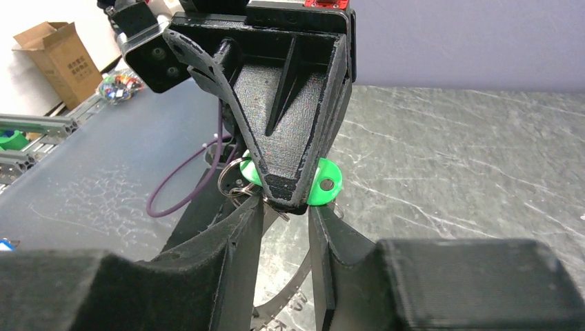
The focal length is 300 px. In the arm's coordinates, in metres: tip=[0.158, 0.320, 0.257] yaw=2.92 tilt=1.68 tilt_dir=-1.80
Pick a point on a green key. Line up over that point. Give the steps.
Green key: pixel (322, 185)
Where the gripper would land: (286, 201)
Gap right in the picture ≈ 0.017 m
Gap up in the picture ≈ -0.004 m
Picture right, in the arm's axes = (cos(yaw), sin(yaw)) = (cos(2.92), sin(2.92)) = (-0.976, 0.220)
Picture up, in the arm's axes = (-sin(yaw), cos(yaw)) = (-0.220, -0.976)
Move = gap right * picture right + gap up * picture up = 0.017 * (-0.976, 0.220) + (-0.004) * (-0.220, -0.976) = (-0.016, 0.008) m
Target = tip + move = (0.158, 0.320) + (-0.016, 0.008) = (0.142, 0.328) m
Distance to move = sqrt((-0.016)^2 + 0.008^2) = 0.018 m
Lined up already (within 0.02 m)? 0.018 < 0.02, so yes
